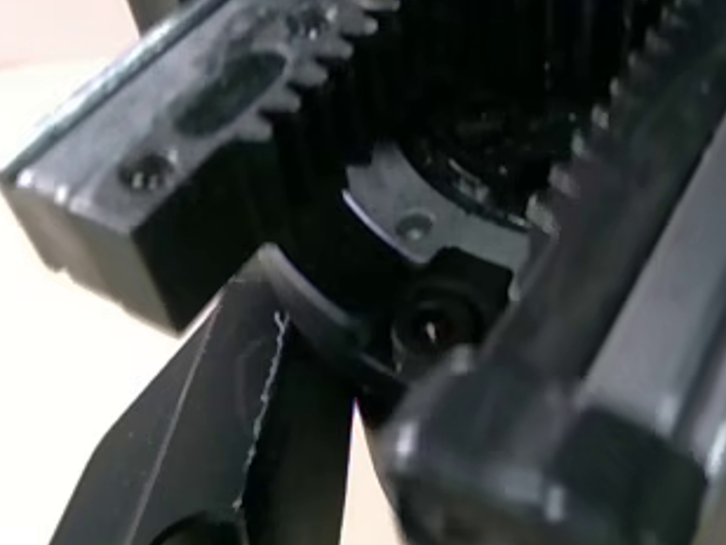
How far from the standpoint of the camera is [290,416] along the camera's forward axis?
0.07 metres

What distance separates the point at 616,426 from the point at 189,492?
3.0cm

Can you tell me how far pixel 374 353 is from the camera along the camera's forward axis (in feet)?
0.24

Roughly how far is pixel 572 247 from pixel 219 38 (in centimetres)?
2.9

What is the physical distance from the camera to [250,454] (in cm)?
6.8

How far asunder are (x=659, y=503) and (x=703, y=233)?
0.063ft

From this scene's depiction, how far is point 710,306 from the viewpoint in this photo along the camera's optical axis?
6.0cm

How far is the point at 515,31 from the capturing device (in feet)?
0.24

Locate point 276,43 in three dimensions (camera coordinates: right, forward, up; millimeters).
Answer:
(-6, 65, 16)

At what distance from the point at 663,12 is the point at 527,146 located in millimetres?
15

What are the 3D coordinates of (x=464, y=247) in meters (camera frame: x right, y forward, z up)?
(0.008, 0.070, 0.002)

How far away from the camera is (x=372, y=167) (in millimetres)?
72

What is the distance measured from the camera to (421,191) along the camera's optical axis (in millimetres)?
72

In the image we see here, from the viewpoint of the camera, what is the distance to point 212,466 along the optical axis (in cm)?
6.8

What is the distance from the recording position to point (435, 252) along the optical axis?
0.230ft

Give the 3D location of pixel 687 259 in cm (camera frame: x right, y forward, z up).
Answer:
(2.2, 6.2, 0.1)

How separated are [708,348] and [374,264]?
0.03 metres
